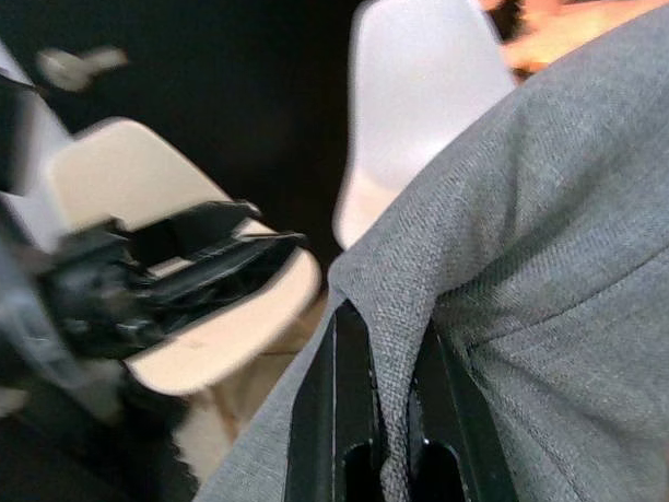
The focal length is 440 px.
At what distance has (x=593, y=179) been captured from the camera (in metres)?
0.092

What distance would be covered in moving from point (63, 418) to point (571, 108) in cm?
106.8

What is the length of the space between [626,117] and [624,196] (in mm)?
16

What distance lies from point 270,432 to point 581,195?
0.086 metres

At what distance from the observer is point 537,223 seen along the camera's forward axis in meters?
0.092

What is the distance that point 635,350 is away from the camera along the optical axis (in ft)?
0.324

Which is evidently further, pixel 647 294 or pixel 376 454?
pixel 647 294

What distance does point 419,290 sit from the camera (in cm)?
8.1

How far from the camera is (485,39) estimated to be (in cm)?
85.0

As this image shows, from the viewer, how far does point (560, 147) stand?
0.090 metres

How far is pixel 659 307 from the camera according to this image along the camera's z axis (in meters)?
0.095

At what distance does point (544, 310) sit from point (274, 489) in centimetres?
6.9

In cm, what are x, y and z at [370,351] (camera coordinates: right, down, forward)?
(0.6, 1.8, 7.9)

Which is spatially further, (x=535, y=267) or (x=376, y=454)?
(x=535, y=267)

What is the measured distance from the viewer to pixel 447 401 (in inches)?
2.80

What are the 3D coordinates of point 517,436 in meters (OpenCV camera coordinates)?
(0.039, 0.039, 0.093)

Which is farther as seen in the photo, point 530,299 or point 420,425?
point 530,299

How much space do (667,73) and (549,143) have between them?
29mm

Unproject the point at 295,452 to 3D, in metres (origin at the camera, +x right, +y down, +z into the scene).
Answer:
(-0.006, 0.031, 0.068)

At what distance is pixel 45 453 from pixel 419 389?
104.7 centimetres

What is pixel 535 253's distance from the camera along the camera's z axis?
0.316 feet
